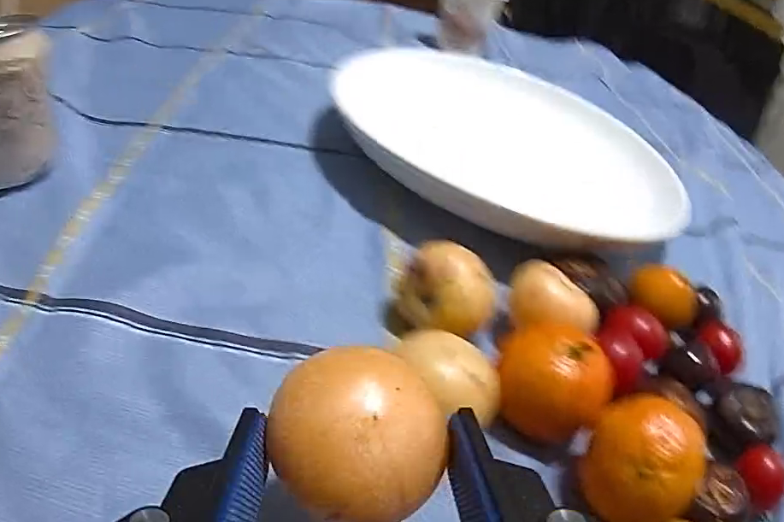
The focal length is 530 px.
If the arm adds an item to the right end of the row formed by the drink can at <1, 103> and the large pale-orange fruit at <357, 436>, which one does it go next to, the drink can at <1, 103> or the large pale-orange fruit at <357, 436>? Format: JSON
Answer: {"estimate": "the large pale-orange fruit"}
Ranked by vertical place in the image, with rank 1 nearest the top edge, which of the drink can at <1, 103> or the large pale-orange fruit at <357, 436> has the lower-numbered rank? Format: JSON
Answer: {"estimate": "the drink can"}
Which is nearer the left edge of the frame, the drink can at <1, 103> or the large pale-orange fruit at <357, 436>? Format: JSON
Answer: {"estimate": "the drink can"}
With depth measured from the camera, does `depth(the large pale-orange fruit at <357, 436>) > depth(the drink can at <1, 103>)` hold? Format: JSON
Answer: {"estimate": "no"}
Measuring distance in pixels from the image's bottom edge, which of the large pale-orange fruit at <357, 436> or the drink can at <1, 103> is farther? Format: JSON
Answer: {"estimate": "the drink can"}
